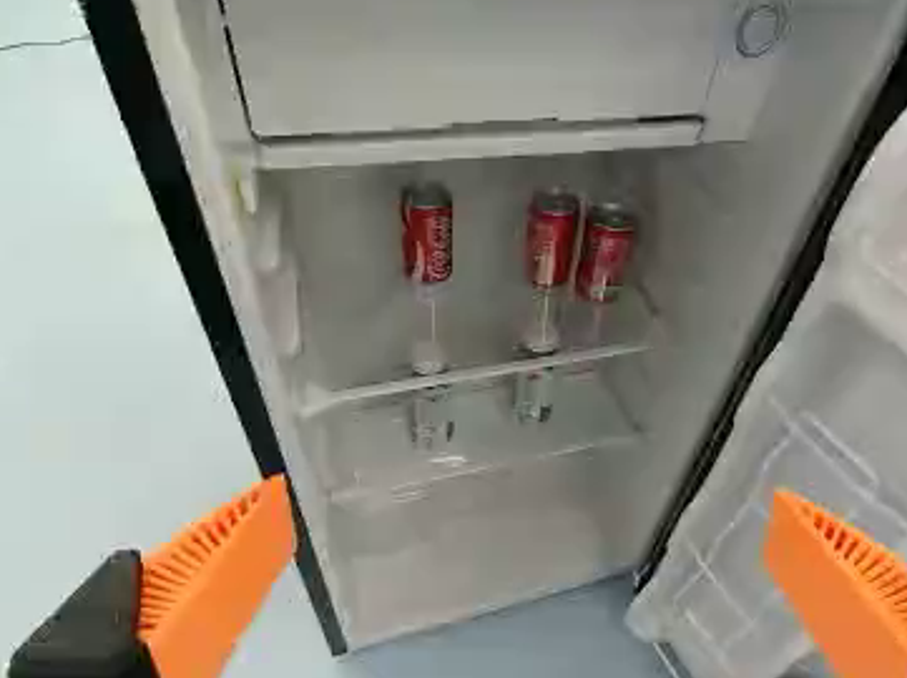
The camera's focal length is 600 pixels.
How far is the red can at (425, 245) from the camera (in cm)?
65.4
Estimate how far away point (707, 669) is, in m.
0.69
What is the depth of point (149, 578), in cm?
13.1
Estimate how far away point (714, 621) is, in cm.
64.3
